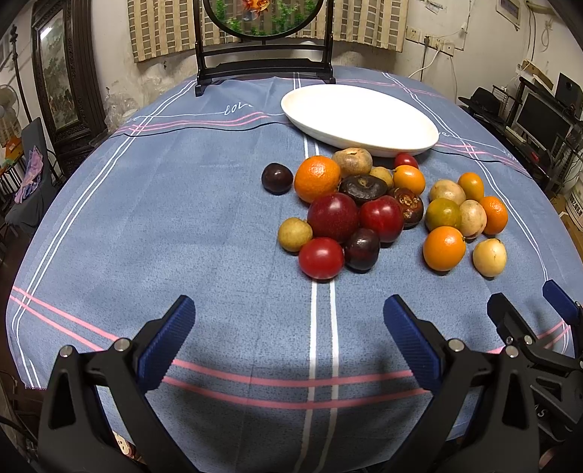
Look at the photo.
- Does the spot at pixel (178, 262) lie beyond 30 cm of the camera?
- No.
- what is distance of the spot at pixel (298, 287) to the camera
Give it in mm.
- 164 mm, roughly.
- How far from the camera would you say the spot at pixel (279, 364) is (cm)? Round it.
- Looks like 12 cm.
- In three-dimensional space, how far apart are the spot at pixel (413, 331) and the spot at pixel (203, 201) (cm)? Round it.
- Looks like 21 cm.
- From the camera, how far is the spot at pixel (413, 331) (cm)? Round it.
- The camera is 8 cm from the spot at pixel (413, 331).
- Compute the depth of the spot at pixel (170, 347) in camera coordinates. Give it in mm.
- It's 78 mm away.
